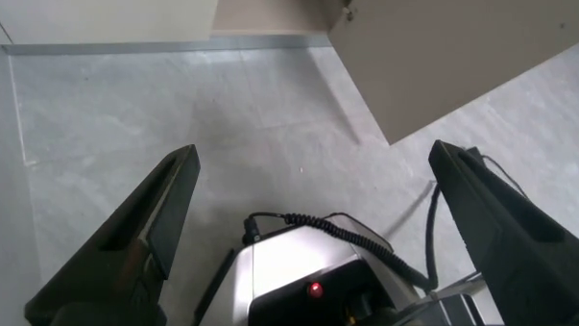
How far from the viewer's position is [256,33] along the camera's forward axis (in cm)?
82.5

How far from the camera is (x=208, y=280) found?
0.725 m

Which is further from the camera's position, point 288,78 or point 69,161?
point 288,78

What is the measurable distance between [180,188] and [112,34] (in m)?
0.696

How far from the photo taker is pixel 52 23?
59.7 centimetres

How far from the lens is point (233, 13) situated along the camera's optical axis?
2.587 ft

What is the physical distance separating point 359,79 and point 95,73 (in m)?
0.699

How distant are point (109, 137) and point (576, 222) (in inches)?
72.47

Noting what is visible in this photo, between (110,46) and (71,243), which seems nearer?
(71,243)

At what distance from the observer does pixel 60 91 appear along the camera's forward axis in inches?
28.16

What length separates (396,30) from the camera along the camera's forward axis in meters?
0.773

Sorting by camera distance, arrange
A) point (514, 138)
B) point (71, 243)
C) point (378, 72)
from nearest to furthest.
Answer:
point (71, 243) → point (378, 72) → point (514, 138)

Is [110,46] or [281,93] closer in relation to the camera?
[110,46]

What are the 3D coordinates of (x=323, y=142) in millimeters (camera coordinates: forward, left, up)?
(962, -101, 62)

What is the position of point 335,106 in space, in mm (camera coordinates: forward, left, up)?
(1025, -149, 185)

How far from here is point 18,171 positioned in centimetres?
60.9

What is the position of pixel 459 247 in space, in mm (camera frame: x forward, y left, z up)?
(1052, -582, -290)

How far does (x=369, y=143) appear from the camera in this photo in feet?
3.374

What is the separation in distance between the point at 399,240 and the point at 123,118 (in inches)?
33.18

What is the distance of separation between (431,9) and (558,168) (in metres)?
1.234

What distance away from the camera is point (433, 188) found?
1070 millimetres

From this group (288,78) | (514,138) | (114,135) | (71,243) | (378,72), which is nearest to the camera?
(71,243)

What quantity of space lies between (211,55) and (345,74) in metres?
0.451
